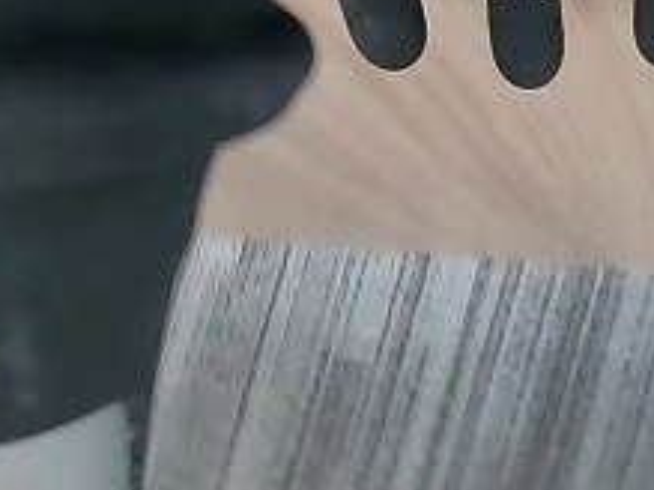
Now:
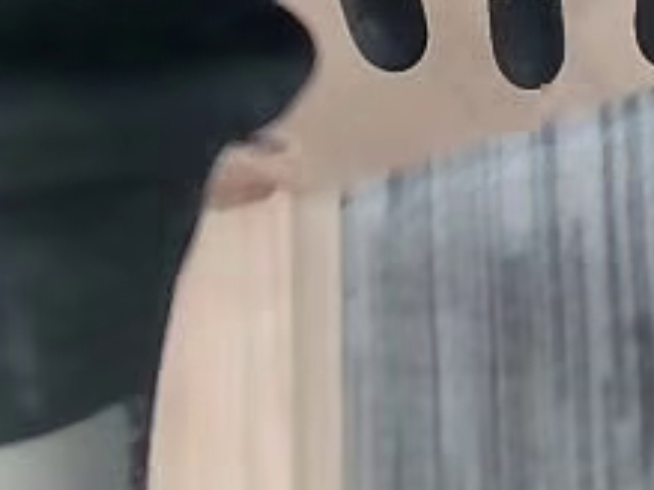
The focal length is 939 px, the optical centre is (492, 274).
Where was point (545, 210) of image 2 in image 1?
[396, 326]
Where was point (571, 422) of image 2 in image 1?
out of view
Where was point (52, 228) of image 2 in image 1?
on the gripper
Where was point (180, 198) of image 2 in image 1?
on the gripper
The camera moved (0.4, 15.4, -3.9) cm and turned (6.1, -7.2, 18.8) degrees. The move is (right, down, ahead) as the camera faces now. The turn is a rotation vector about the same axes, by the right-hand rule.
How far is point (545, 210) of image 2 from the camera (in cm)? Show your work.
Same point in image 1: (396, 326)
Lens distortion: small
With the camera's turn undone = (396, 326) rotated by (-6.1, 7.2, -18.8) degrees = (550, 434)
Parallax in y = 434 − 210 = 224 px
Pixels from centre = 434 − 274 = 160 px
Depth = (focal length × move down − pixels from centre × move ahead) / parallax = (939 × 15.4 − 160 × (-3.9)) / 224 = (14460.6 − (-624)) / 224 = 15084.6 / 224 = 67.3 cm
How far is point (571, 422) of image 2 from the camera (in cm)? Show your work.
Same point in image 1: out of view, so can't triangulate
Estimated depth ≈ 64.4 cm
